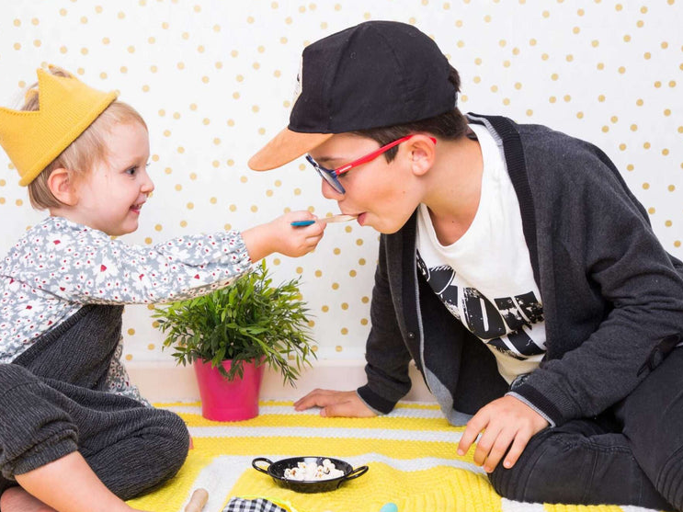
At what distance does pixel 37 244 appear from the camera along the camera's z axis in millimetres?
1130

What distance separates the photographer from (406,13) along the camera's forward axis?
5.09 feet

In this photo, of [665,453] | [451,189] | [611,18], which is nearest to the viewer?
[665,453]

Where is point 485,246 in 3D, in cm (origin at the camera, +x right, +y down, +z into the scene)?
(20, -1, 121)

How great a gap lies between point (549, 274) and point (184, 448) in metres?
0.55

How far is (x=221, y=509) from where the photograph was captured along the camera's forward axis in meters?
1.10

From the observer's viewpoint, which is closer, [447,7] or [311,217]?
[311,217]

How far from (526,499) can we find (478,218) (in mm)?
381

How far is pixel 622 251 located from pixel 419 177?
0.93ft

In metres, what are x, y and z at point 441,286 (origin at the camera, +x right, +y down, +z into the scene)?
(0.15, 0.05, 1.31)

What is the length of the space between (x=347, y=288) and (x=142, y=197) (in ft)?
1.66

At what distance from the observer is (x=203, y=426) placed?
148 centimetres

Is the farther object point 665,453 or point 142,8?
point 142,8

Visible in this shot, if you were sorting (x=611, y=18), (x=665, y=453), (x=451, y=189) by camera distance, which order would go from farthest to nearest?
(x=611, y=18)
(x=451, y=189)
(x=665, y=453)

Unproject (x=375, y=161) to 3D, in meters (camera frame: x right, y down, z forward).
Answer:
(0.04, -0.12, 1.14)

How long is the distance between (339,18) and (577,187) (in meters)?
0.62

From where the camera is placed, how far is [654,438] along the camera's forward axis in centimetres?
106

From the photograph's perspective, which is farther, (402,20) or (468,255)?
(402,20)

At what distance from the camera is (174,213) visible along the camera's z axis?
5.29 feet

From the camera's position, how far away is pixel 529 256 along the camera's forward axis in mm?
1198

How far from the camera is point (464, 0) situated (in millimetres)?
1548

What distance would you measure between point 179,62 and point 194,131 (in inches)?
4.9

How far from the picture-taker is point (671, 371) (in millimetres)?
1121
